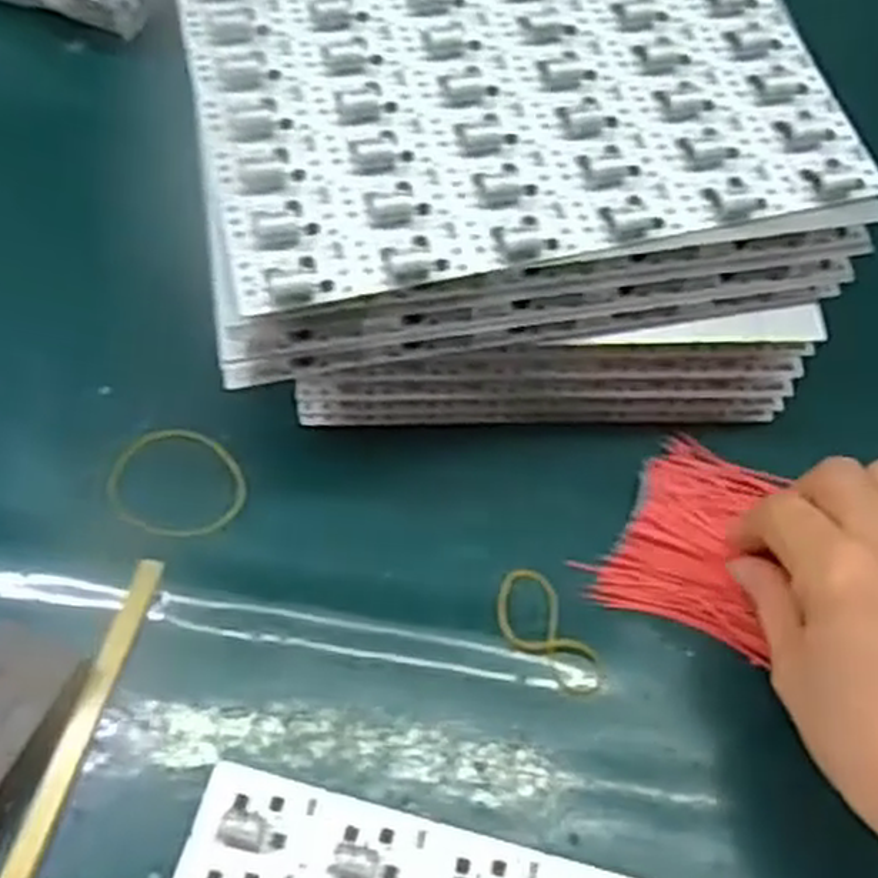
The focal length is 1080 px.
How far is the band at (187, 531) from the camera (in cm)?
43.8
